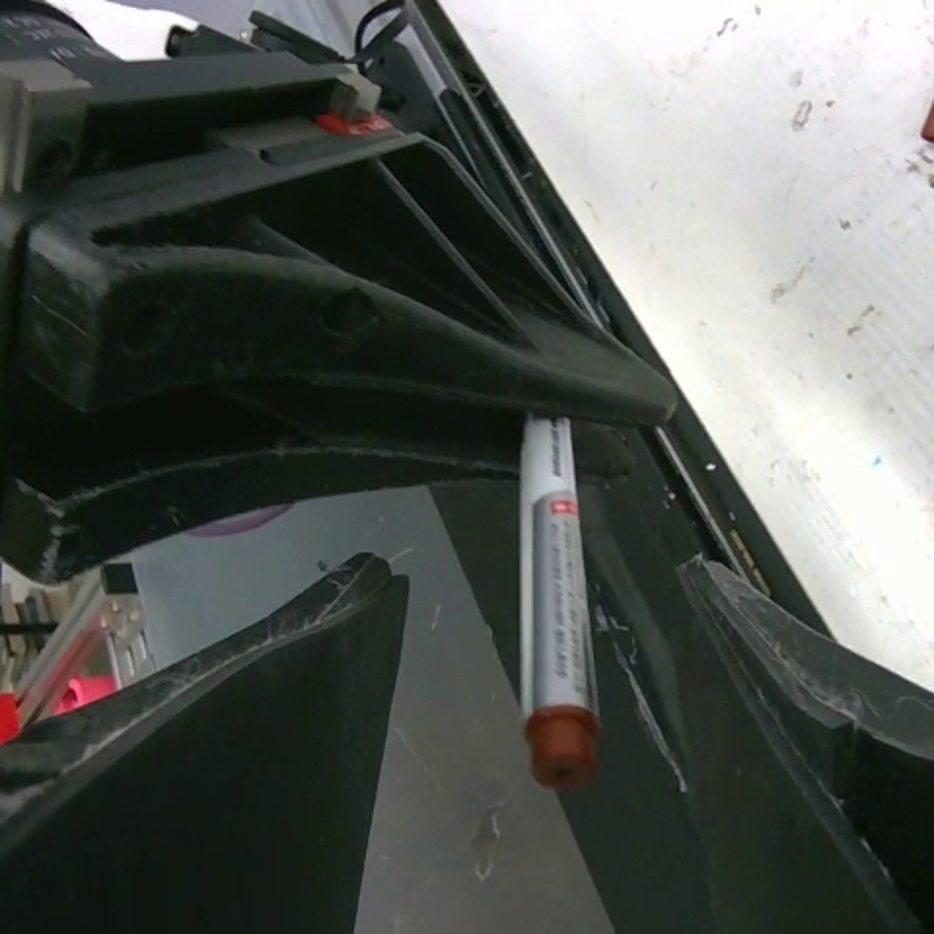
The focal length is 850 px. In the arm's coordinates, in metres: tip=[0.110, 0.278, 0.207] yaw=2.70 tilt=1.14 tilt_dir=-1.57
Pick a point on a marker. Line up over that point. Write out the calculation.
Marker: at (559, 685)
Going straight down, the gripper lands at: (929, 556)
Error right in the image ~ 0.024 m (measured in the arm's xy plane; from this camera angle, the point appears left of the landing spot)
Error up in the image ~ -0.015 m
Image right, in the arm's axes = (cos(yaw), sin(yaw)) = (cos(2.70), sin(2.70)) = (-0.904, 0.427)
Image up, in the arm's axes = (-sin(yaw), cos(yaw)) = (-0.427, -0.904)
Move = error right * image right + error up * image up = 0.024 * (-0.904, 0.427) + (-0.015) * (-0.427, -0.904) = (-0.015, 0.024) m
Goal = tip + move = (0.110, 0.278) + (-0.015, 0.024) = (0.095, 0.302) m
Length of the move = sqrt((-0.015)**2 + 0.024**2) = 0.028 m
Lined up already (within 0.02 m)? 0.028 >= 0.02, so no
